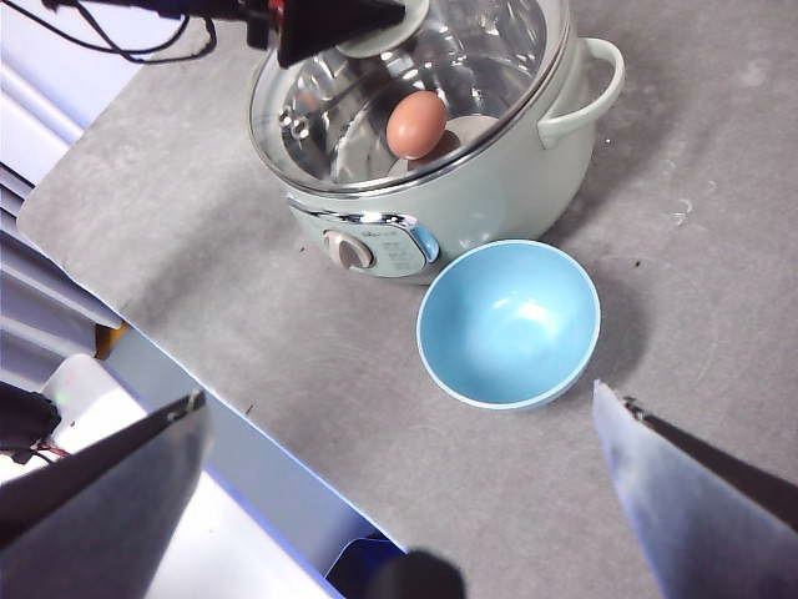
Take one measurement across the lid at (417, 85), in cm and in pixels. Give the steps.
True span ≈ 22.2 cm
Endpoints: (259, 151), (566, 25)
Apparent span = √((566 - 259)² + (151 - 25)²) = 332 px
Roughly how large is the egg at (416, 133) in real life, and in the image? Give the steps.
True span ≈ 5.1 cm
Endpoints: (416, 91), (416, 159)
Apparent span = 159 - 91 = 68 px
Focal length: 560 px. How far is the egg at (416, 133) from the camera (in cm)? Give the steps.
Depth = focal length × true span / apparent span = 560 × 5.1 / 68 = 42.0 cm
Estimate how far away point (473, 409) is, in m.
0.402
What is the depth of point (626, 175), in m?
0.442
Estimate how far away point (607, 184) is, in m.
0.445
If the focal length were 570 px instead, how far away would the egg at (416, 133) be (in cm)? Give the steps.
Depth = focal length × true span / apparent span = 570 × 5.1 / 68 = 42.8 cm
